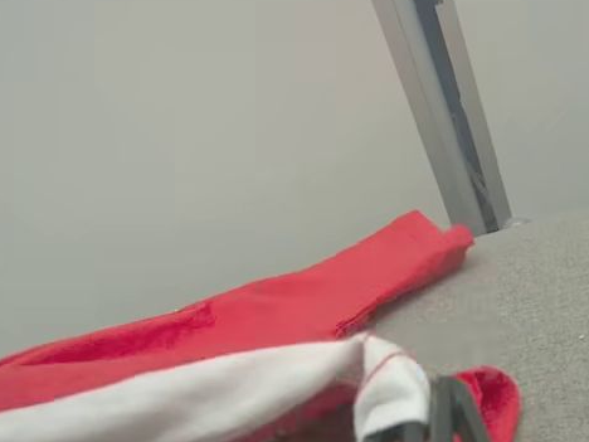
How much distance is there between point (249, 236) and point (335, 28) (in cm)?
25.0

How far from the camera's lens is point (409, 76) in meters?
0.644

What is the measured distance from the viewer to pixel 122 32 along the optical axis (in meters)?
0.709

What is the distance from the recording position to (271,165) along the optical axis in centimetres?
71.8

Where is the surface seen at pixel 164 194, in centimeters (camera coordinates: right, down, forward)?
(-14.5, -2.7, 76.9)

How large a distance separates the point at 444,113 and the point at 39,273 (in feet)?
1.807

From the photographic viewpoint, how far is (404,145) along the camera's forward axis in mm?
669

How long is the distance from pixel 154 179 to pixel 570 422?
2.077ft

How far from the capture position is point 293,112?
689 millimetres

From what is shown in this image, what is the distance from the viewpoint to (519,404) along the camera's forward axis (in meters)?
0.211

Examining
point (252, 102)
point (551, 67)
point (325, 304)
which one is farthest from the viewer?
point (252, 102)

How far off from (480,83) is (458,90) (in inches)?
0.87

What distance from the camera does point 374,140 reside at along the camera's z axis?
0.676 metres

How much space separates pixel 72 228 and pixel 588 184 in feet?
1.985

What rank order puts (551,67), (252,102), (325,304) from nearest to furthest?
(325,304)
(551,67)
(252,102)

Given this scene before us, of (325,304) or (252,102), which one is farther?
(252,102)

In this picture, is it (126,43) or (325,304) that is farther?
(126,43)

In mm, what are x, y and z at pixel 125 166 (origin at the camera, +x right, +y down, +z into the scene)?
(-185, -56, 768)

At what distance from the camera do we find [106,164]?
0.773 metres

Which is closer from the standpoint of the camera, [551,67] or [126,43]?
[551,67]

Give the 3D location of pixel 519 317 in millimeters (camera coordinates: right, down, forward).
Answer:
(101, 42, 267)

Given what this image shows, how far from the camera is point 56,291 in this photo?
87.0 cm

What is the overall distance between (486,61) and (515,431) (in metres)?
0.493
